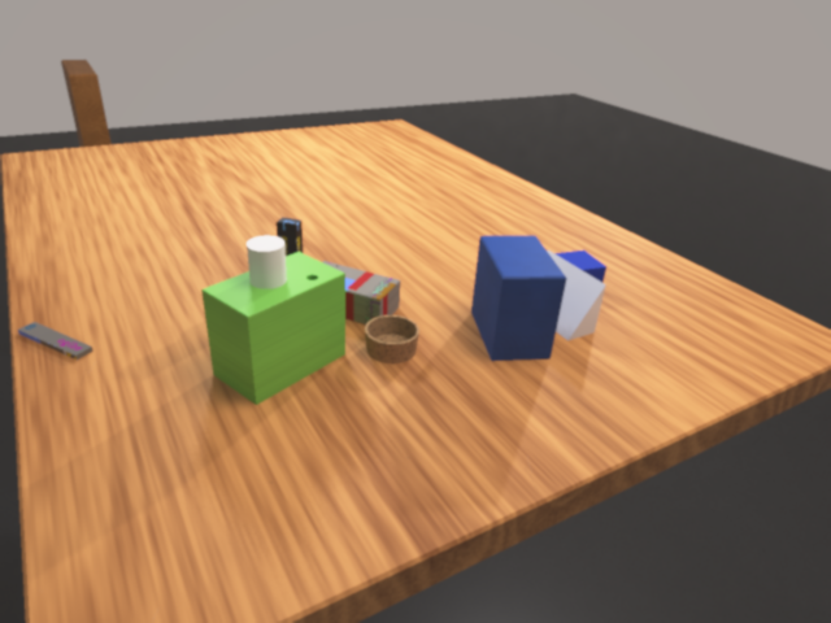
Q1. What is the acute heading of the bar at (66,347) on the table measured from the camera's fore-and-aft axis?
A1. 64 deg.

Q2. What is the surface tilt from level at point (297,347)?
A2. 90 deg.

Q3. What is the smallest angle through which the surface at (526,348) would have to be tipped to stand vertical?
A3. 0 deg.

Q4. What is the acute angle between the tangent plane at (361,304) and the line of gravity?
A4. 0 deg.

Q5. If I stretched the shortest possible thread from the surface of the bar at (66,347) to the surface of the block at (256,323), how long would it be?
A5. 10 cm.

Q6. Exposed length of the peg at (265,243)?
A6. 3 cm.

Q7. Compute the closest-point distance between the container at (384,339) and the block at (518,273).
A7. 5 cm.

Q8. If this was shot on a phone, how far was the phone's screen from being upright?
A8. 31 deg.

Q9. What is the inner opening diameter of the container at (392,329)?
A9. 4 cm.

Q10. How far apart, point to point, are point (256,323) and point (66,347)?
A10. 17 cm.

